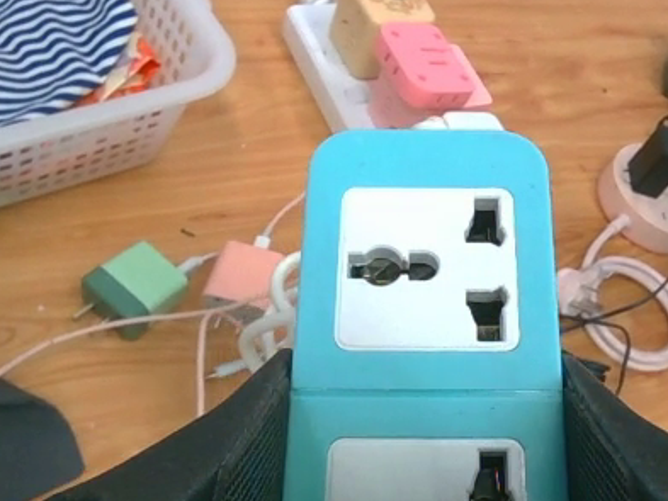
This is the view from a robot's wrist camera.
(1) Report the depth value at the surface at <594, 367>. (in m) Just the number.
Solution: 0.491
(2) What depth would a depth sensor at the camera report for the surface at <315, 287> (m)? Just the number.
Solution: 0.131
(3) Need depth of the surface at <182, 418> from the camera. (in m) Just the number.
Solution: 0.426
(4) Estimate the distance between the camera and the surface at <415, 325>. (in m) Just the number.
Solution: 0.125
